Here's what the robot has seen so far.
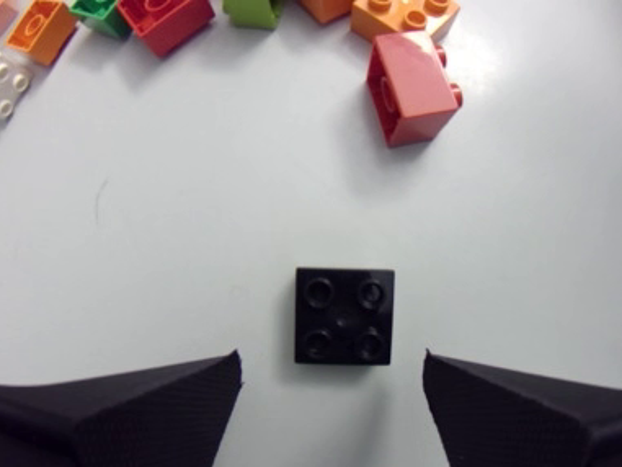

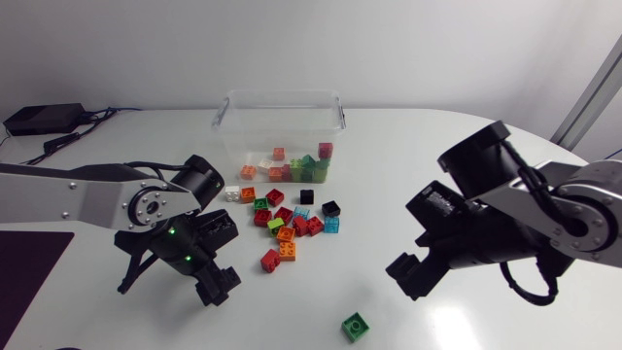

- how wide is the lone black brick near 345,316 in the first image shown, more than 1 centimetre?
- yes
